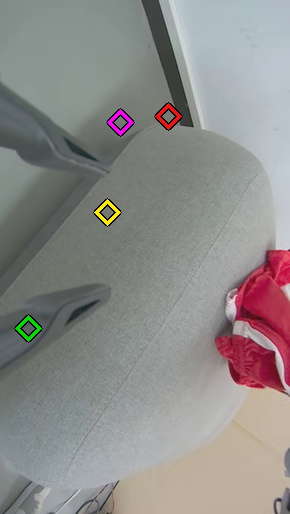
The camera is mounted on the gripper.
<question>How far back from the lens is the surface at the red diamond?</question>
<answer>About 660 mm.</answer>
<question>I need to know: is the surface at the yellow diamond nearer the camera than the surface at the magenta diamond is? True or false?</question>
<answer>True.</answer>
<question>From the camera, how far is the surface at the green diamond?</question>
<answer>About 74 mm.</answer>
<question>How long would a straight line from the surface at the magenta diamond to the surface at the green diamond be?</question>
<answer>About 573 mm.</answer>
